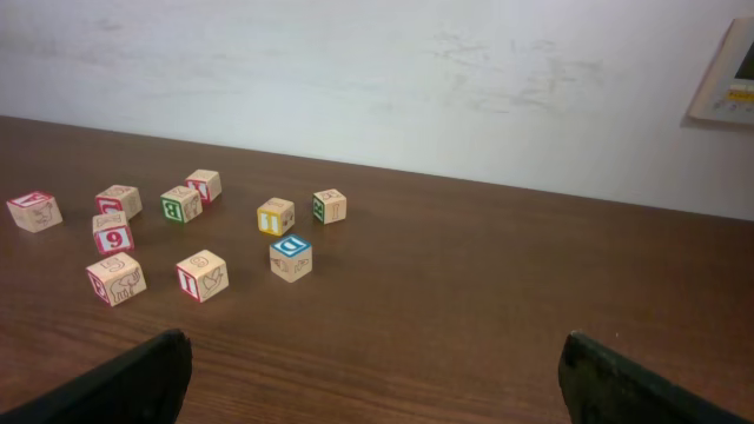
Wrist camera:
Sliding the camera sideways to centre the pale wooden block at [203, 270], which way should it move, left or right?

Left

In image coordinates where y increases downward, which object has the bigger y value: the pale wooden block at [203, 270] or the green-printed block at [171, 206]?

The pale wooden block

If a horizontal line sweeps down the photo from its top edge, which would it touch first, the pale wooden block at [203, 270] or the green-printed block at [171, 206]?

The green-printed block

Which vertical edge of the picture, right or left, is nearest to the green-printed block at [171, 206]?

Left

